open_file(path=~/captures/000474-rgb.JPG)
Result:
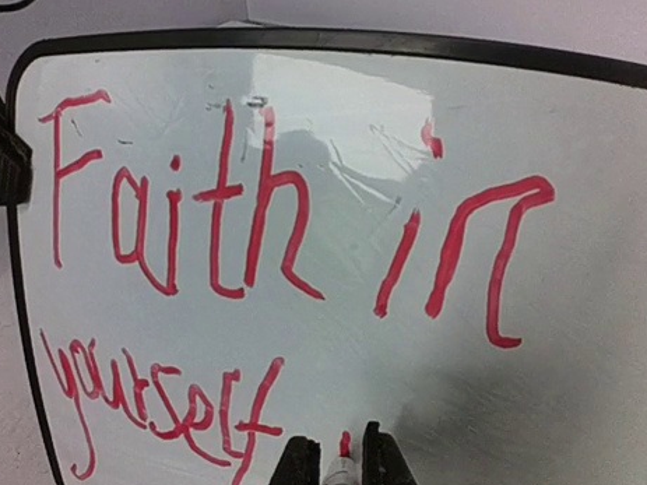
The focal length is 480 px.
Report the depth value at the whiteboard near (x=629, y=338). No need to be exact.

Looks like 10 centimetres.

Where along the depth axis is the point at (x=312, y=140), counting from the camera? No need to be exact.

11 centimetres, roughly.

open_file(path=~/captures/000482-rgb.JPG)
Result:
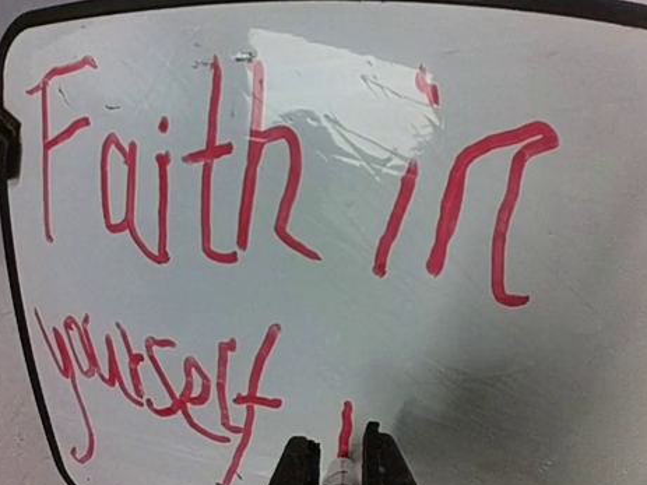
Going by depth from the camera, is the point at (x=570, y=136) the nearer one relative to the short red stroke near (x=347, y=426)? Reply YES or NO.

YES

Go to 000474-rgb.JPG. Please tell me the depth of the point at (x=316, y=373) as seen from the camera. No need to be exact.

Depth: 13 centimetres.

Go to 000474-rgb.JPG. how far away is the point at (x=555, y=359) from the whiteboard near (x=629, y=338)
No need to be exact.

Roughly 2 centimetres.

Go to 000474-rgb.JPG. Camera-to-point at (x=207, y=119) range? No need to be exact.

It's 12 centimetres away.

